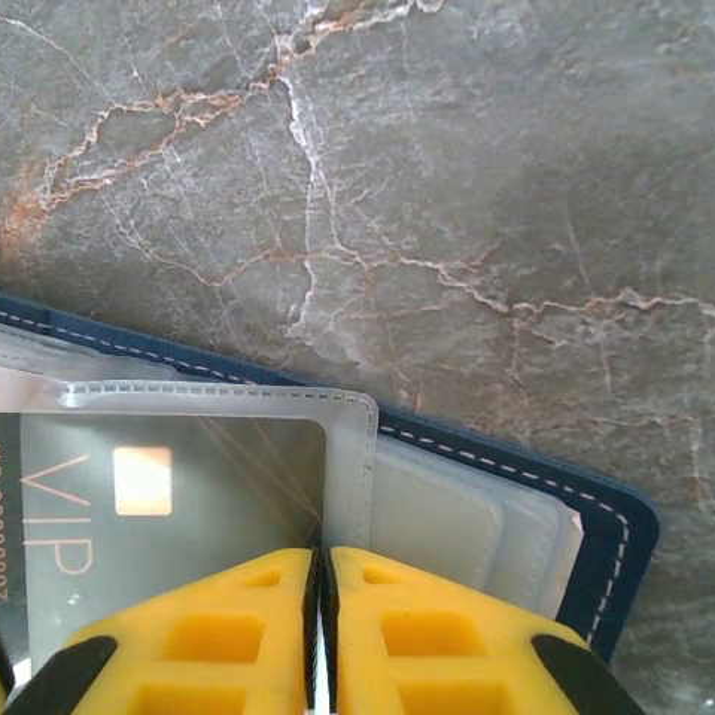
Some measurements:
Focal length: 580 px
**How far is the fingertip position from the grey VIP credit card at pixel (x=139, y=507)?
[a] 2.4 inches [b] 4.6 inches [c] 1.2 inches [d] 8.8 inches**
c

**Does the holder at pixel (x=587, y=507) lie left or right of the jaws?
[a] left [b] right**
b

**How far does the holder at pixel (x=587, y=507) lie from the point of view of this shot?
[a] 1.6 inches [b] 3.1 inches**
b

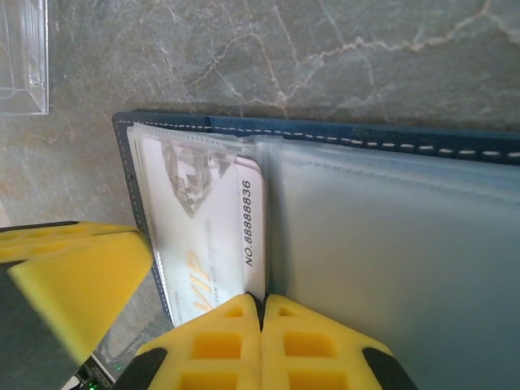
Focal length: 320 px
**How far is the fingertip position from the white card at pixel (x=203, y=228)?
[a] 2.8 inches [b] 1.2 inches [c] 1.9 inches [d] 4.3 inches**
b

